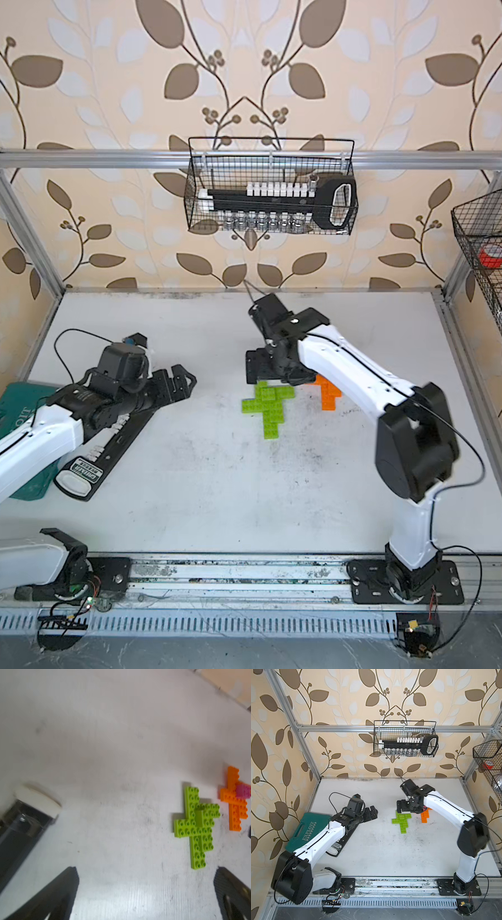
1. What distance along the pointing axis separates the jaws from the green pinwheel seen at (196, 826)?
[a] 70 cm
[b] 17 cm
[c] 43 cm
[d] 27 cm
b
2. In this wrist-cam shot, is the green pinwheel seen at (196, 826) on the left or the right side of the fingers?
[a] right
[b] left
a
